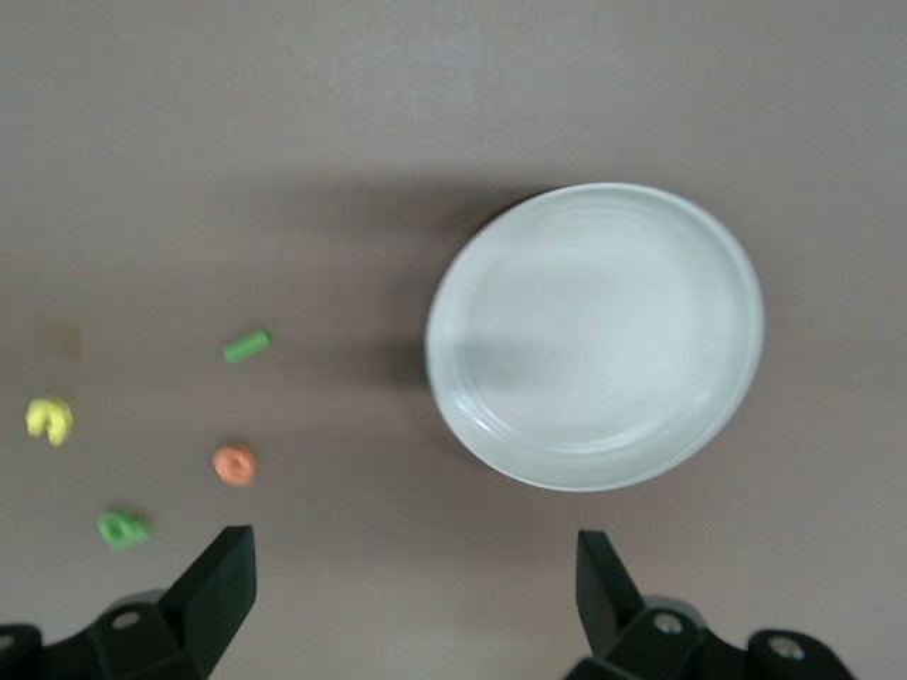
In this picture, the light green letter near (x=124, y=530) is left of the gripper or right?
Left, I think.
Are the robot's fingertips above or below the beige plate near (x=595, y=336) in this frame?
In the frame, the robot's fingertips are below the beige plate near (x=595, y=336).
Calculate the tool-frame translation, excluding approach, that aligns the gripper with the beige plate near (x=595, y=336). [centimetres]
Go 10.0 centimetres right and 4.2 centimetres up.
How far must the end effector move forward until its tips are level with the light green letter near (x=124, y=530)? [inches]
About 9.0 inches along the axis.
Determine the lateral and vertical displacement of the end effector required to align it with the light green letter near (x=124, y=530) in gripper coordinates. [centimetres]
It's 23.3 centimetres left and 10.6 centimetres down.
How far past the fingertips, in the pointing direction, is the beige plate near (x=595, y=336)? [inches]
Roughly 7.4 inches.
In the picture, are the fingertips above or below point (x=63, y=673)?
The fingertips appear above point (x=63, y=673) in the picture.
